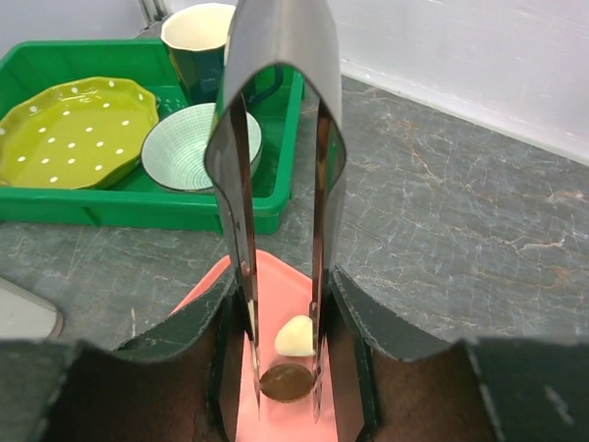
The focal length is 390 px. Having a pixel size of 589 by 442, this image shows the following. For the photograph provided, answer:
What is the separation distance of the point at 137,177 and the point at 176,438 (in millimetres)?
391

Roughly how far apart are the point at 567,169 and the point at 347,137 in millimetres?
223

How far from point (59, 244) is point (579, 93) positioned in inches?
20.74

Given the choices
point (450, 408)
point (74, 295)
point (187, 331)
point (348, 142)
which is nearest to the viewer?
point (450, 408)

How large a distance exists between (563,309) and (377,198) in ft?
0.578

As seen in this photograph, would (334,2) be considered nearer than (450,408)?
No

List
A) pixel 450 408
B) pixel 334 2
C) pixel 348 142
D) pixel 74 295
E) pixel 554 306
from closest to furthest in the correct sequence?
pixel 450 408, pixel 554 306, pixel 74 295, pixel 348 142, pixel 334 2

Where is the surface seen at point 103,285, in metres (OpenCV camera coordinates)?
(-0.170, 0.057, 0.340)

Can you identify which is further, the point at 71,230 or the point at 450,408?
the point at 71,230

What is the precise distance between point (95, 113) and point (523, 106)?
0.493 meters

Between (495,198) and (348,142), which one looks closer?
(495,198)

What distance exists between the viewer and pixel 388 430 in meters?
0.057

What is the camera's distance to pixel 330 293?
0.374 ft

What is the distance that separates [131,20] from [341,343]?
0.728m

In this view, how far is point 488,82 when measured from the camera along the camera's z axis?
1.360 ft

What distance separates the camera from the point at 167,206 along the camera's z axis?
0.311 m

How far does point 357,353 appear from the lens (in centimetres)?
6.7

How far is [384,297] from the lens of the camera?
0.317 m

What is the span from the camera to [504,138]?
0.409 meters

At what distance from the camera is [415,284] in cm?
32.1

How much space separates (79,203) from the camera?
1.053ft

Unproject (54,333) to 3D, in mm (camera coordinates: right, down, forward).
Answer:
(-199, 93, 315)

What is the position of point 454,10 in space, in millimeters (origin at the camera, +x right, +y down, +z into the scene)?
(163, -215, 386)
